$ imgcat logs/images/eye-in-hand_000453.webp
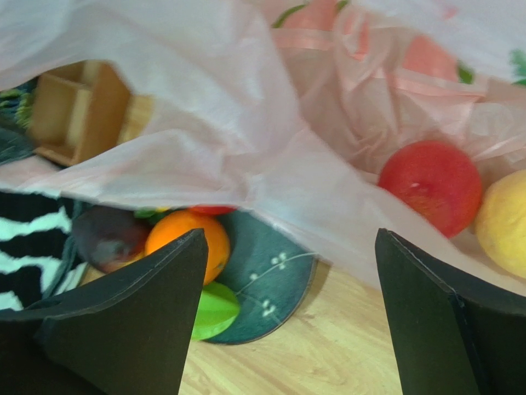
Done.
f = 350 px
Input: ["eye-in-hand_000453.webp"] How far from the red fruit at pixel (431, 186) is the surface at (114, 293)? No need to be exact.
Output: Roughly 221 millimeters.
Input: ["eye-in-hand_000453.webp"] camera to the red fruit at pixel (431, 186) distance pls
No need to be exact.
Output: About 240 millimeters from the camera.
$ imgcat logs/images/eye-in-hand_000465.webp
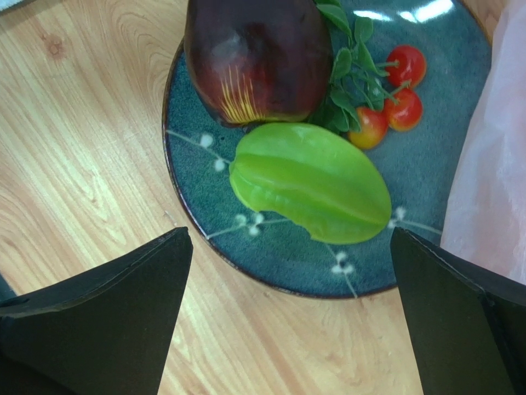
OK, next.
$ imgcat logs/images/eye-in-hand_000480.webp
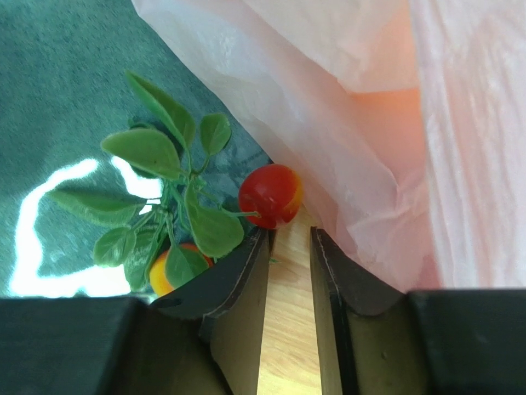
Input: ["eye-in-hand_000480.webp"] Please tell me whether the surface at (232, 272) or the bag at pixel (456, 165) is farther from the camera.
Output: That's the bag at pixel (456, 165).
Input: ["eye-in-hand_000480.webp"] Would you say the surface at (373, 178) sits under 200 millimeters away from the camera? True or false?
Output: True
